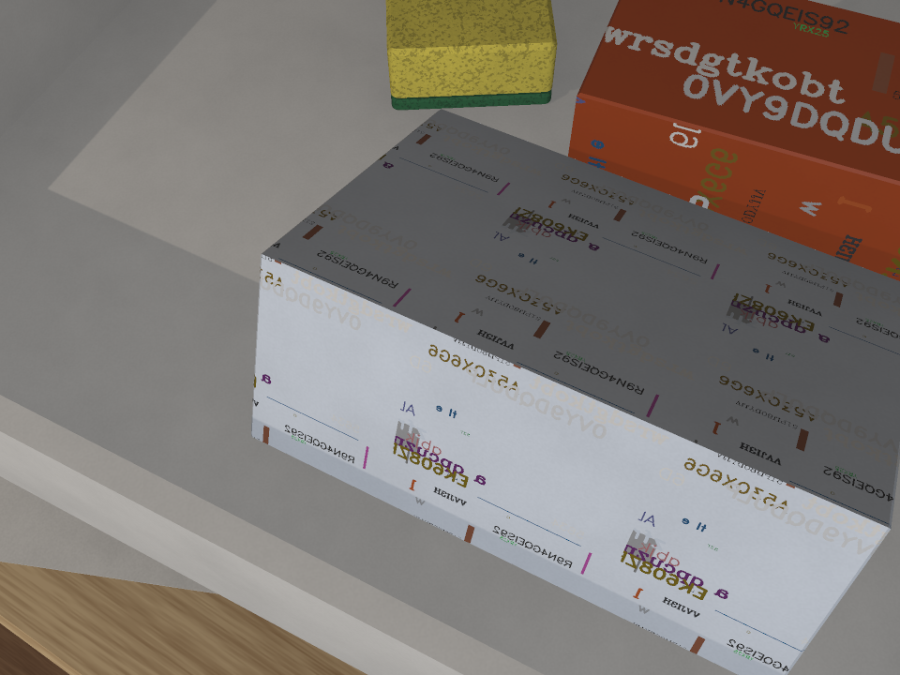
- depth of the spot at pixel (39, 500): 32 cm
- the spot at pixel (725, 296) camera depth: 26 cm
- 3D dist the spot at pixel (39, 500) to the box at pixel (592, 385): 20 cm
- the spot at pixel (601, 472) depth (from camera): 23 cm
